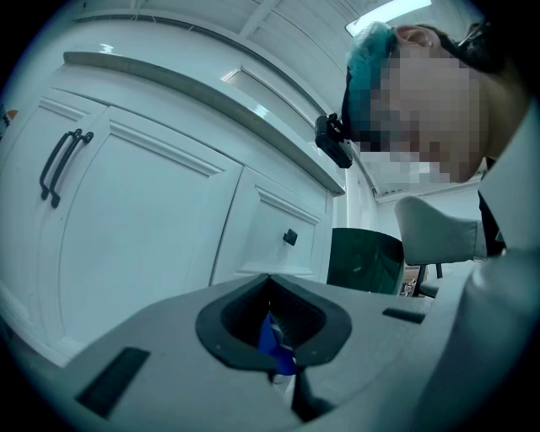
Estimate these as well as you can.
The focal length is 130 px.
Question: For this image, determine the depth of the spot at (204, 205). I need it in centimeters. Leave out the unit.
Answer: 19

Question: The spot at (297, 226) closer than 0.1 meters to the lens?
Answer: no

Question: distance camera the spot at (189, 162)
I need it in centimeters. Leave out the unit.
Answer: 18

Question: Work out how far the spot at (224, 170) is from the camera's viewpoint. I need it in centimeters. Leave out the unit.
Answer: 21

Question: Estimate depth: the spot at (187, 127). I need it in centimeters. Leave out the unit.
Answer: 18

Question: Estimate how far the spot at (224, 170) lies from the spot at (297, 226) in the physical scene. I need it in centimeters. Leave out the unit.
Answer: 21

